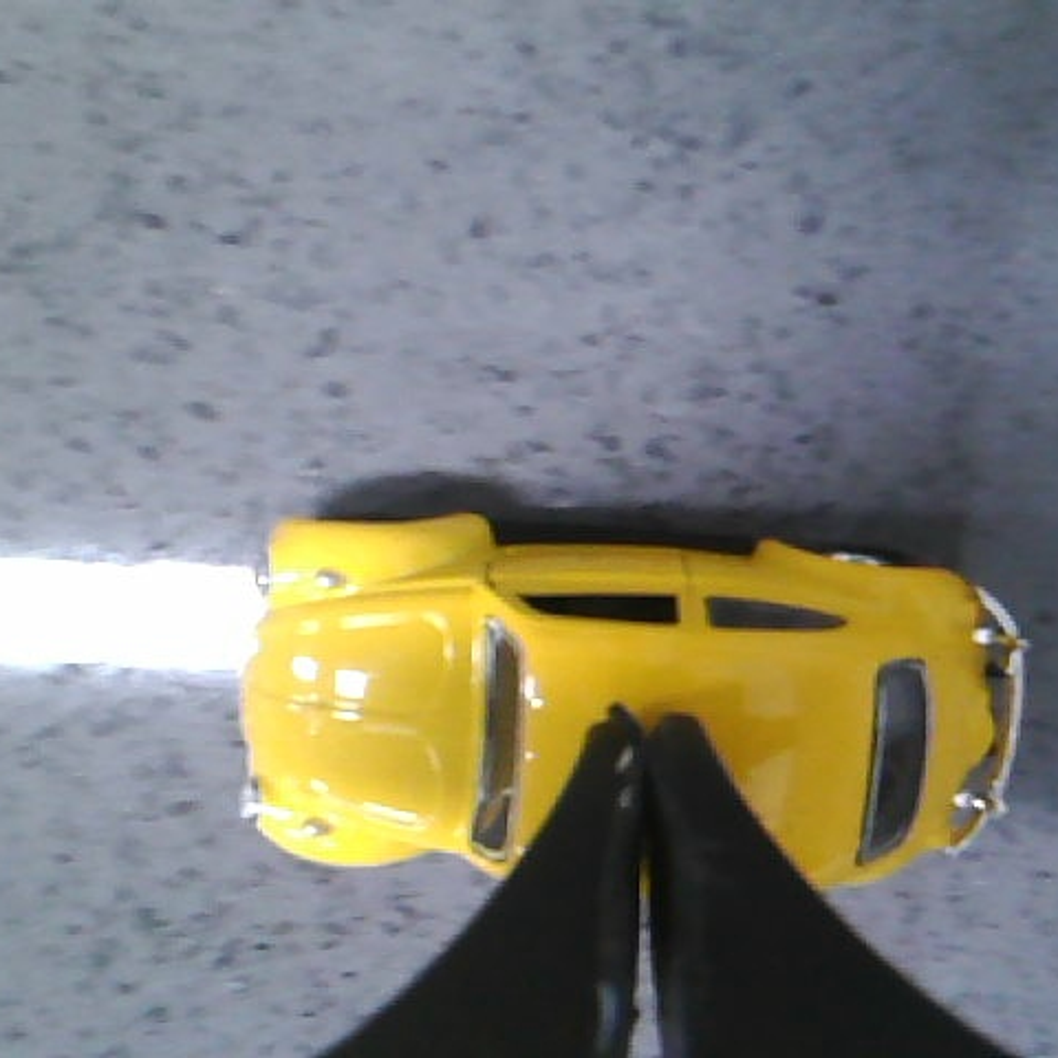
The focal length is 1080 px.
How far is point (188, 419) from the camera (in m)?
0.160
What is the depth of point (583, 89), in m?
0.156
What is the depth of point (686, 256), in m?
0.160
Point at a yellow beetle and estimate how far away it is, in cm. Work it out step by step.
Position in the image: (433, 671)
Edge pixels: (243, 680), (1018, 724)
Apparent span = sqrt((1018 - 243)^2 + (724 - 680)^2) = 776 px
Real span ≈ 10.2 cm
Distance from the camera = focal length * real span / apparent span = 1080 * 10.2 / 776 = 14.2 cm
